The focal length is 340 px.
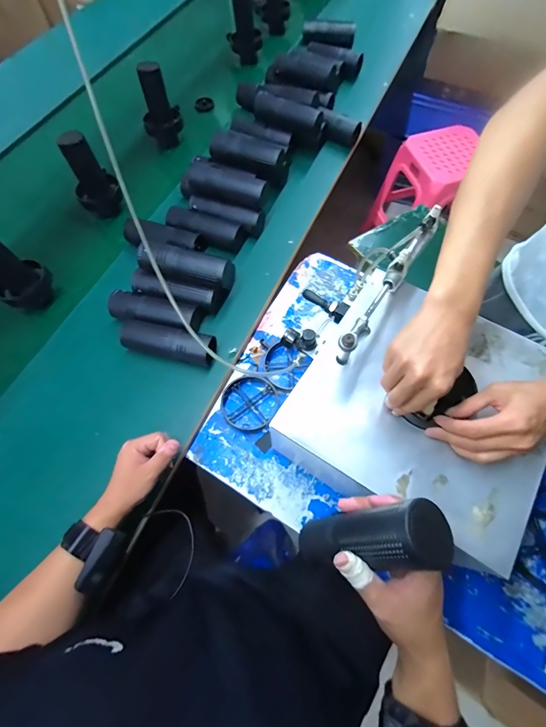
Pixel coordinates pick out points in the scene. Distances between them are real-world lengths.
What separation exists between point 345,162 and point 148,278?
60.1cm

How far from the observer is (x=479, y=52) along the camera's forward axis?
129.9 centimetres

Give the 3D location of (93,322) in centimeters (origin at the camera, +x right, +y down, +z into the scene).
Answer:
(-34.9, -7.9, 65.6)

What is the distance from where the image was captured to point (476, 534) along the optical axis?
1.224 feet

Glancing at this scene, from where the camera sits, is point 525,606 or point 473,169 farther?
point 525,606

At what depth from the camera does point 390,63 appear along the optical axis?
3.412 ft

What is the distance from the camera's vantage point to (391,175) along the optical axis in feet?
4.784

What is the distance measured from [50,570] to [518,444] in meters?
0.556

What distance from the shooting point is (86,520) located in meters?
0.451

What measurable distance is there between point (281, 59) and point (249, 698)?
123.7 cm

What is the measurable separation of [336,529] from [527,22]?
1.843 metres

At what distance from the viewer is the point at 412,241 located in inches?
18.88

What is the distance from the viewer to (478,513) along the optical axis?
14.99 inches

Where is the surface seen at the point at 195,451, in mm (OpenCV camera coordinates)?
(-131, 149, 571)

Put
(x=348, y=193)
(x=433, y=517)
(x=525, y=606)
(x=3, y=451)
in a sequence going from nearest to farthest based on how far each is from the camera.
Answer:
(x=433, y=517), (x=525, y=606), (x=3, y=451), (x=348, y=193)

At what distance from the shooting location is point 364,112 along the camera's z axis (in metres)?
0.946

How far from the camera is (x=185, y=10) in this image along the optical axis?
4.379 ft

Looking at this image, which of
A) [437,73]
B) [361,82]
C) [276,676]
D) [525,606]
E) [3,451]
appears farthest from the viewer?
[437,73]

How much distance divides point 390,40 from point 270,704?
1588 mm

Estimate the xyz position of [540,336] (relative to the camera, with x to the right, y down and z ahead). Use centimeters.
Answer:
(47.9, -4.8, 60.5)

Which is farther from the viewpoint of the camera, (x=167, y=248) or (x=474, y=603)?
(x=167, y=248)

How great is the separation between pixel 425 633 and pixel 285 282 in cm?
59.6

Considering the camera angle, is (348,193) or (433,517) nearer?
(433,517)
